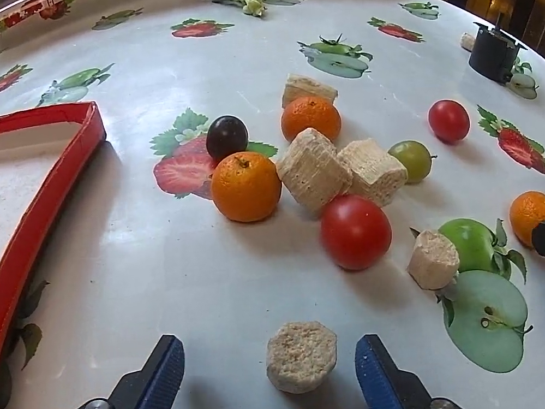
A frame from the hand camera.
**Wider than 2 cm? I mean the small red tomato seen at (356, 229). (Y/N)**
Y

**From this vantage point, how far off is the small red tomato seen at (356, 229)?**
The depth is 0.139 m.

